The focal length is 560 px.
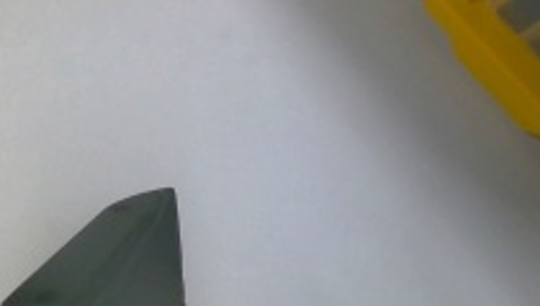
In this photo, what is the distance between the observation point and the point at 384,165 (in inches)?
9.36

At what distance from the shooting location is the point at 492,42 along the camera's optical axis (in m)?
0.234

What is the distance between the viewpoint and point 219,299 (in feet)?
0.721

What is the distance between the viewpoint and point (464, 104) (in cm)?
24.7

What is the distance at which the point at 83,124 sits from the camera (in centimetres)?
26.0

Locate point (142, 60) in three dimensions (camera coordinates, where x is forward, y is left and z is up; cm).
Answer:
(27.3, 5.8, 4.3)

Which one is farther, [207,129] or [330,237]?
[207,129]

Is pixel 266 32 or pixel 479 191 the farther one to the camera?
pixel 266 32

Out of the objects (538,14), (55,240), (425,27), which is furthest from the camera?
(425,27)

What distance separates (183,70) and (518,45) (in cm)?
15.0

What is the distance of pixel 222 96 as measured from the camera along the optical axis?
0.853 ft

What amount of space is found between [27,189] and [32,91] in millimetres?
48

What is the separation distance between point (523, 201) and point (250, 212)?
0.376 ft

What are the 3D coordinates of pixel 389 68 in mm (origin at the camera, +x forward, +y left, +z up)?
(259, -56, 40)

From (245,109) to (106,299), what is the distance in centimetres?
18.7

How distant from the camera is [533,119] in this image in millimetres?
227

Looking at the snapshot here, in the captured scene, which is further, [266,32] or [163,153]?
[266,32]

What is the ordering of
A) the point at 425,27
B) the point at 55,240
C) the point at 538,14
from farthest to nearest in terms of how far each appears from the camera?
the point at 425,27 → the point at 55,240 → the point at 538,14

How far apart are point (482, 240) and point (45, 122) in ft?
0.643

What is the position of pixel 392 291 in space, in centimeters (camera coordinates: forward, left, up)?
(21.4, -4.8, -5.5)

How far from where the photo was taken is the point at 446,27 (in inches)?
10.00

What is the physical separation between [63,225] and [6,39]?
0.102m

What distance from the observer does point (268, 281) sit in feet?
0.724
